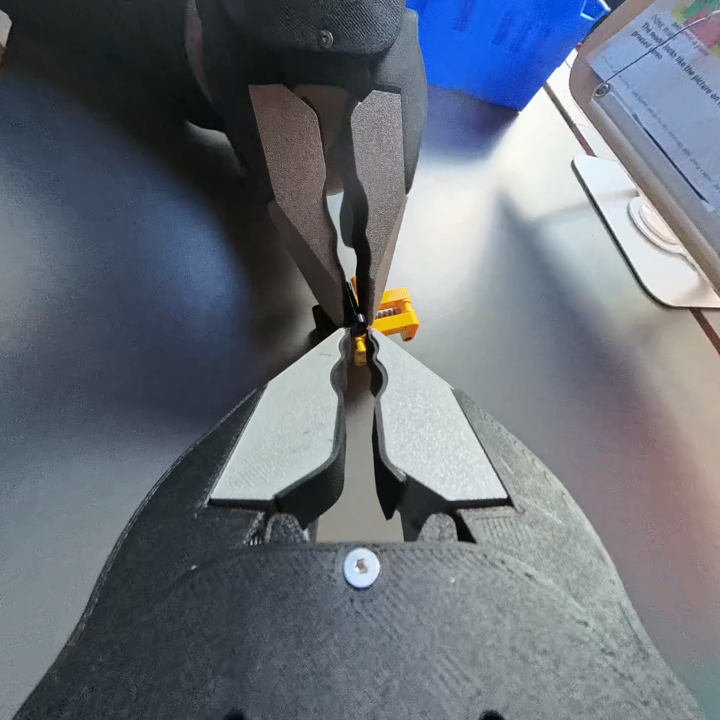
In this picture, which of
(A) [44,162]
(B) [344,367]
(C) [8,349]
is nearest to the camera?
(B) [344,367]

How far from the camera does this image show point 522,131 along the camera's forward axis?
1.233ft

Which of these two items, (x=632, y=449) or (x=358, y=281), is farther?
(x=632, y=449)

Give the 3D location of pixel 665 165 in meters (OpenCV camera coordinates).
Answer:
(0.257, -0.163, 0.254)

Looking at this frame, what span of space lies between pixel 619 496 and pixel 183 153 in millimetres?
381

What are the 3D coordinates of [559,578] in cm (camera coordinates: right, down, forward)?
(3.4, 3.8, 5.2)

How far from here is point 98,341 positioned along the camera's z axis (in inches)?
5.94

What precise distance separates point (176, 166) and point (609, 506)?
1.211 ft

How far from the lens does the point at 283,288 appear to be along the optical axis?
19.3 cm

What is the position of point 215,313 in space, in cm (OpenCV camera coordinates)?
(-8.3, -2.7, 17.4)

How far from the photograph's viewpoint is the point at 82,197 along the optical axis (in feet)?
0.585

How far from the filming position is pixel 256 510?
2.46 inches

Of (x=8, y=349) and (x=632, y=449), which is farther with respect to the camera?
(x=632, y=449)

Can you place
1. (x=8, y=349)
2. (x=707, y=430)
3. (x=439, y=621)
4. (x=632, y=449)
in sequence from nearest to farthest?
1. (x=439, y=621)
2. (x=8, y=349)
3. (x=632, y=449)
4. (x=707, y=430)

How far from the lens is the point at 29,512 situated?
120mm

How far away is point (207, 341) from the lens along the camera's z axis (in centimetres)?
16.7

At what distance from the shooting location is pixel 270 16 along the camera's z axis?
11.0 centimetres

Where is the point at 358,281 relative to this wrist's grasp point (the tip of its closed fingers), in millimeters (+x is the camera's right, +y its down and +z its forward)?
(0, -25, -3)

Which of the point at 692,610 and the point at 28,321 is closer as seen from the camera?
the point at 28,321

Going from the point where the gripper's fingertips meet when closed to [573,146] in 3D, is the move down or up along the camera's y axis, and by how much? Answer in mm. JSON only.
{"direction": "up", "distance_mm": 269}

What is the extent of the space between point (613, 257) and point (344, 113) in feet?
1.085

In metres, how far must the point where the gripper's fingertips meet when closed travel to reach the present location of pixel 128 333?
0.120

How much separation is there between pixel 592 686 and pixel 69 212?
0.268 m

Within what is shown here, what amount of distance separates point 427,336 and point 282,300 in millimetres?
101

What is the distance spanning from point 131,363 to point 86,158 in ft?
0.477

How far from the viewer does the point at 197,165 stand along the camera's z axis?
8.35 inches

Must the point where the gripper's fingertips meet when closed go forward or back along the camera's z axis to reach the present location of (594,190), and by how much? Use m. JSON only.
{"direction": "forward", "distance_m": 0.207}
